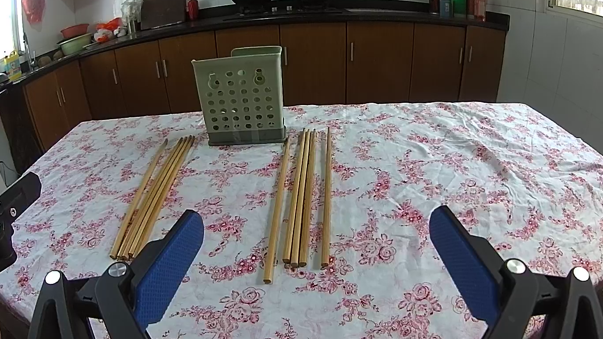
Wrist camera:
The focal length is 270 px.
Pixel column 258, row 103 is 6.8 cm above the table.
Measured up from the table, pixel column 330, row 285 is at 0.0 cm.
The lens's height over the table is 21.7 cm.
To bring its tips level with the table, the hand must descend 12.5 cm.
